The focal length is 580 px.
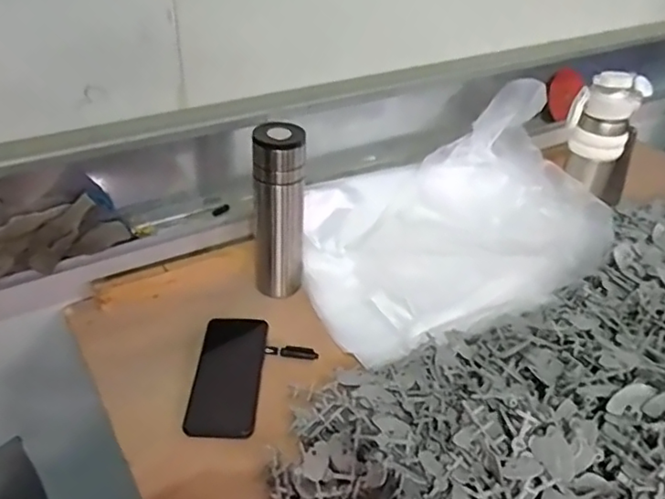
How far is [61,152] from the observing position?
2.024 feet

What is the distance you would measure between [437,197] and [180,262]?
1.257 ft

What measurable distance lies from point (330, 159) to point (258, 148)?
23.8cm

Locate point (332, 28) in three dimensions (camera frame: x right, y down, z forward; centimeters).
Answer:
(0.1, -39.7, 104.0)

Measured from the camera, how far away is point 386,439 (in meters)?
0.591

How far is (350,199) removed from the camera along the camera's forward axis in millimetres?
847

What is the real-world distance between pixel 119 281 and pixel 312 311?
26.1cm

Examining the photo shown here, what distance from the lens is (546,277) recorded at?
0.787 m

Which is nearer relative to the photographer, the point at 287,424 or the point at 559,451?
the point at 559,451

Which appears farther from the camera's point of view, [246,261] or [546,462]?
[246,261]

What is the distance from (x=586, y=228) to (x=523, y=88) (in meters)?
0.236

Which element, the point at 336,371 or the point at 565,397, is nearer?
the point at 565,397

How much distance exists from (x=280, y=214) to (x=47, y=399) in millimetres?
441

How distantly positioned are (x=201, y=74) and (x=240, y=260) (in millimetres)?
260

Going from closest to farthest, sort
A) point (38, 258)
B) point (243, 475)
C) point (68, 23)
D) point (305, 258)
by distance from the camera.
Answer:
1. point (68, 23)
2. point (243, 475)
3. point (38, 258)
4. point (305, 258)

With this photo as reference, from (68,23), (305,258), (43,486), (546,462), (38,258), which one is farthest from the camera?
(43,486)

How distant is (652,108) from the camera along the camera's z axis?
4.638 ft

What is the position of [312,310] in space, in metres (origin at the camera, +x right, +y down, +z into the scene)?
(-0.026, 0.082, 0.777)

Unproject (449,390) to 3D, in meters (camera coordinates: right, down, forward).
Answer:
(0.129, 0.155, 0.636)

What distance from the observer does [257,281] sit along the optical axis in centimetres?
79.6

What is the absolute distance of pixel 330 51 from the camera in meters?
1.068

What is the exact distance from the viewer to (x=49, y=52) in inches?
18.65

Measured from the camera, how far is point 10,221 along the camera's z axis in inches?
25.78
